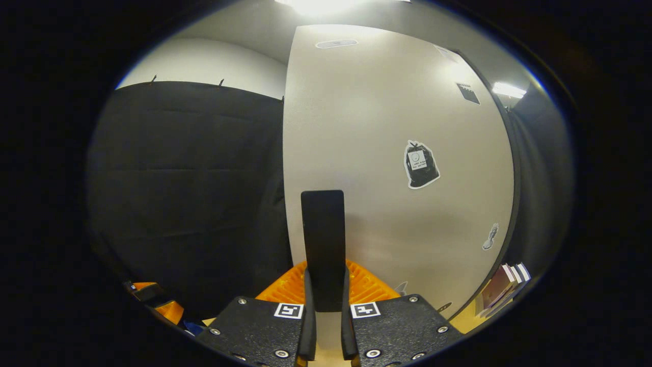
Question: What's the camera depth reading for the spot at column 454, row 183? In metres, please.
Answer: It's roughly 0.119 metres from the lens.

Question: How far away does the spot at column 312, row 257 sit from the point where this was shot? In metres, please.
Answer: About 0.121 metres.

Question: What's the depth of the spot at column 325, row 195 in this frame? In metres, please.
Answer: Roughly 0.123 metres.

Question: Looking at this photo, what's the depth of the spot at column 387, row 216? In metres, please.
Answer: The camera is 0.153 metres from the spot at column 387, row 216.

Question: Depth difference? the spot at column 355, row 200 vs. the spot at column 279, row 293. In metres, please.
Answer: I'd say 0.083 metres.

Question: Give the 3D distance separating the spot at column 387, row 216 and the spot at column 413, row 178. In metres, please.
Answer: That's roughly 0.049 metres.

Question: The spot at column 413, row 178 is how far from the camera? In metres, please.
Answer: I'd say 0.140 metres.

